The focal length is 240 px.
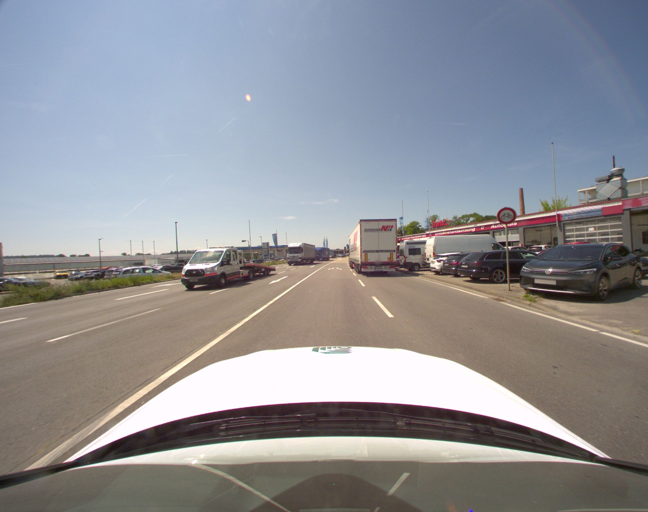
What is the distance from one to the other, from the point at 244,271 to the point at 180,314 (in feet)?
30.8

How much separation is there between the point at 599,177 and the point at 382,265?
35832 millimetres

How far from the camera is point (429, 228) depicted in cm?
4299

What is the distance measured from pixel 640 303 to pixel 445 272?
8362 millimetres

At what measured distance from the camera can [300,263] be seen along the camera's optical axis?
41.8m

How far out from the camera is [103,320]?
21.7 ft

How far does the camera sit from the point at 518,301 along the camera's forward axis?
7.08 metres

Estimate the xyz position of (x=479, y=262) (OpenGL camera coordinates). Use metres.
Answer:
(6.68, -0.33, -10.70)

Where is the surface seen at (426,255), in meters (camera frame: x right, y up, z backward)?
(8.13, -0.05, -20.08)

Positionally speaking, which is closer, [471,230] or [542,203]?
[471,230]

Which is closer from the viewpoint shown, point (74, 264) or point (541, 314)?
point (541, 314)

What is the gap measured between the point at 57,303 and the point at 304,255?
3499cm

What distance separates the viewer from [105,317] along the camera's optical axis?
676 cm

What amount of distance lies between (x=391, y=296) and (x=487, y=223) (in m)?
39.3

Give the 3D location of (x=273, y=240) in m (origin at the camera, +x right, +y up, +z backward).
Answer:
(-12.97, 3.36, -56.82)

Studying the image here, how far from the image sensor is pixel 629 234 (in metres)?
21.2

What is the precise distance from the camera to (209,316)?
250 inches

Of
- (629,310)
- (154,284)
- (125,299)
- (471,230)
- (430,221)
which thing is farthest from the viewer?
(430,221)

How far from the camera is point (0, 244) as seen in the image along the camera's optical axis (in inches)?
1669

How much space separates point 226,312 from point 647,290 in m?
13.1

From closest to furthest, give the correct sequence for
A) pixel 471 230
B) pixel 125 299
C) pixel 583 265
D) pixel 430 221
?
pixel 583 265 < pixel 125 299 < pixel 471 230 < pixel 430 221

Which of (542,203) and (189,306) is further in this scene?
(542,203)

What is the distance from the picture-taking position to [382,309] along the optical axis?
6.72 m
